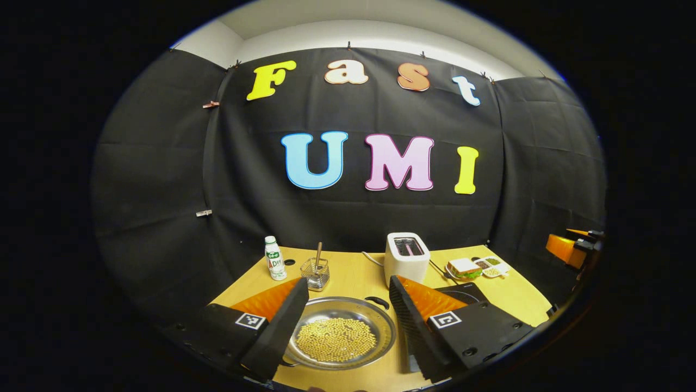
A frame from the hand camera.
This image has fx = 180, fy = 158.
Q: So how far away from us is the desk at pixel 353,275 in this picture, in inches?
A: 24.2 in.
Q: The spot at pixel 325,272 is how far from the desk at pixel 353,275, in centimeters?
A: 12.6 cm.
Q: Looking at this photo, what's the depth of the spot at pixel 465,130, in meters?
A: 0.788 m.
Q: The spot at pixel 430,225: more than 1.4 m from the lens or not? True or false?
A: False.
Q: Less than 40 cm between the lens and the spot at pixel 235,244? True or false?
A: False.
